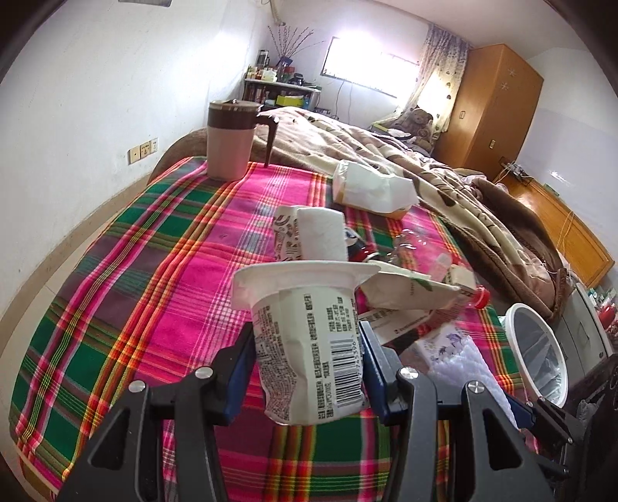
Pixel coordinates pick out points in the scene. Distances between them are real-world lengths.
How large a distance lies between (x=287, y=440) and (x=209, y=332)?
10.6 cm

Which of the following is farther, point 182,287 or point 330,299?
point 182,287

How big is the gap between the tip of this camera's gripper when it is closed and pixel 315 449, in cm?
9.4

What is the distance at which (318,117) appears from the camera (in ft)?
4.45

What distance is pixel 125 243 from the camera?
220 millimetres

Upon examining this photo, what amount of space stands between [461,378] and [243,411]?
0.15 m

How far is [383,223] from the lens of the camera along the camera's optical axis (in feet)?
1.27

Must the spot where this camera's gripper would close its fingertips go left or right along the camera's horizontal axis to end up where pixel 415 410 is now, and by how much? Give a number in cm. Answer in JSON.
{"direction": "right", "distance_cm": 3.2}

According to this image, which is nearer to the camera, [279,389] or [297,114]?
[279,389]

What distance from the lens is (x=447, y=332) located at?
7.54 inches

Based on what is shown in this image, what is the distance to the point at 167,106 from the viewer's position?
103.5cm

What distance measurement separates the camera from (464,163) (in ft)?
5.31

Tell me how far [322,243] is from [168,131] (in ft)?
5.15

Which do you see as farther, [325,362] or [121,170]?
[121,170]

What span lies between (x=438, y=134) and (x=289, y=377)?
2907 mm

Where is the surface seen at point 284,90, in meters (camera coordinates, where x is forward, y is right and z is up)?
(1.952, -0.211, 1.810)

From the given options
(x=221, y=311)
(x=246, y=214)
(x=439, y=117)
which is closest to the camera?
(x=221, y=311)

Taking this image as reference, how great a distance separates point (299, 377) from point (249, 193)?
1.064 ft

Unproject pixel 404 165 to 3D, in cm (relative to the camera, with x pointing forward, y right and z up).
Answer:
(92.0, 44.0, 44.9)

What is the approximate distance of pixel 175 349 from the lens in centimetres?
16.1

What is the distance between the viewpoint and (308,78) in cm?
201.7

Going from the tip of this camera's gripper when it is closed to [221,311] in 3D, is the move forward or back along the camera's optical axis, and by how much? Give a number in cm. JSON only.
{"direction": "forward", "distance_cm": 6.8}

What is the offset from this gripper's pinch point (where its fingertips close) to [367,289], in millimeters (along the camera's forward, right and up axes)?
(76, 56, 15)

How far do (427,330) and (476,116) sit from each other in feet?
7.50

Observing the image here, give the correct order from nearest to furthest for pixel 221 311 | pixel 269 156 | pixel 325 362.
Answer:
pixel 325 362
pixel 221 311
pixel 269 156

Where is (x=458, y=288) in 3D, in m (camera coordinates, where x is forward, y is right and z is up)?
(0.170, 0.129, -0.018)

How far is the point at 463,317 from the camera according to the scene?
266 millimetres
